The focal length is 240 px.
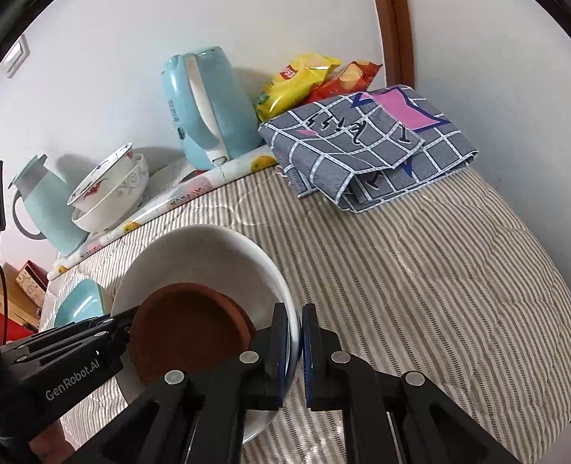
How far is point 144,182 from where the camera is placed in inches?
15.08

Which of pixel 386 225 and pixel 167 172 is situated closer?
pixel 386 225

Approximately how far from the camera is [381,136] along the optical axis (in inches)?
11.46

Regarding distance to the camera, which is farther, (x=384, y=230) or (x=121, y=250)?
(x=121, y=250)

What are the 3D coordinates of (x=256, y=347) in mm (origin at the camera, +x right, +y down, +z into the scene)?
(-11, 43, 82)

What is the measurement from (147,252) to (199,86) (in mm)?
274

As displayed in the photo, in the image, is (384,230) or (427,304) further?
(384,230)

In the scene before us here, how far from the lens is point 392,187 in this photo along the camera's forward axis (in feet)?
0.888

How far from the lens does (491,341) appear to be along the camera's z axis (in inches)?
5.43

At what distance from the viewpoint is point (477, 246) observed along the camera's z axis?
0.650ft

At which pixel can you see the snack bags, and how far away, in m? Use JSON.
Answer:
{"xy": [313, 77], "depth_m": 0.352}

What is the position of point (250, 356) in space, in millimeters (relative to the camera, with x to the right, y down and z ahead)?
(-12, 43, 75)

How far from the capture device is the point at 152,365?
0.329 ft

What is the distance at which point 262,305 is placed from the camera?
0.128 meters

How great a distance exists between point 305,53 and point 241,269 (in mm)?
495

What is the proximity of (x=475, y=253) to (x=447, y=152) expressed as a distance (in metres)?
0.147

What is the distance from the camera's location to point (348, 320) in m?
0.192

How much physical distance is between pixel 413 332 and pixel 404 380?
136 millimetres

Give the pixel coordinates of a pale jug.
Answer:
(40,201)

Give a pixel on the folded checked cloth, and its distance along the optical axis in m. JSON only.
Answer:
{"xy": [368, 155], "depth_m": 0.275}
